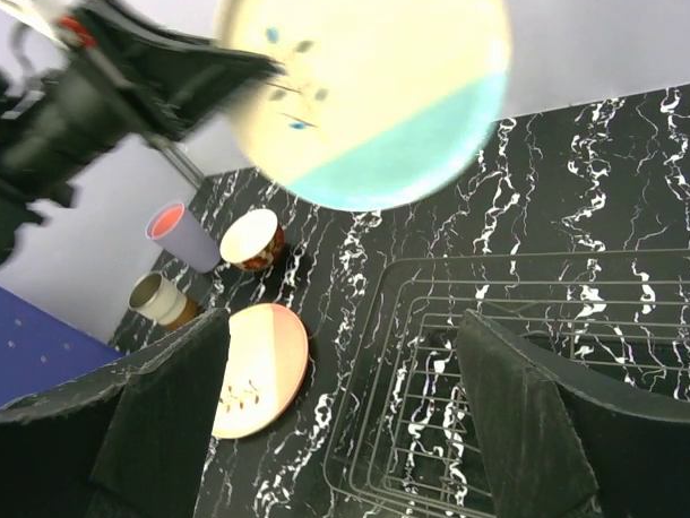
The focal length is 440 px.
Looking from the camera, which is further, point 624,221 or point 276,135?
point 624,221

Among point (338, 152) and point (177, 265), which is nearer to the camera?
point (338, 152)

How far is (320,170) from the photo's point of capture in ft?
1.18

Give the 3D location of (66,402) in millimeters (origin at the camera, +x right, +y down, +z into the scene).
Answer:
(-47, 24, 74)

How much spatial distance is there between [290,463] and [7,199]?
41.4 cm

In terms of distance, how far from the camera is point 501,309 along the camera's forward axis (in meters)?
0.54

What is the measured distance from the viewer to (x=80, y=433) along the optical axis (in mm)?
66

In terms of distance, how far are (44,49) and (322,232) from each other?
0.62m

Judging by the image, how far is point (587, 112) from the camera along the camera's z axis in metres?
0.67

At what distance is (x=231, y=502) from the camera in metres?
0.55

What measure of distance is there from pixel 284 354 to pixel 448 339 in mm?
239

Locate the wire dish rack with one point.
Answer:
(524, 260)

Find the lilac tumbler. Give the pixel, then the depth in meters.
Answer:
[181, 235], 0.786 meters

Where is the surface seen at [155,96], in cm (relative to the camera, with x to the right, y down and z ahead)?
(-12.8, -11.0, 29.8)

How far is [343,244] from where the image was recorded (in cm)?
73.5

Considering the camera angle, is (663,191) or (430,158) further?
(663,191)

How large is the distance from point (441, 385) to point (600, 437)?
0.47m

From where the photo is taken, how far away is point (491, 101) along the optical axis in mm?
320

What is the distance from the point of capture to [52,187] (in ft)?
1.09
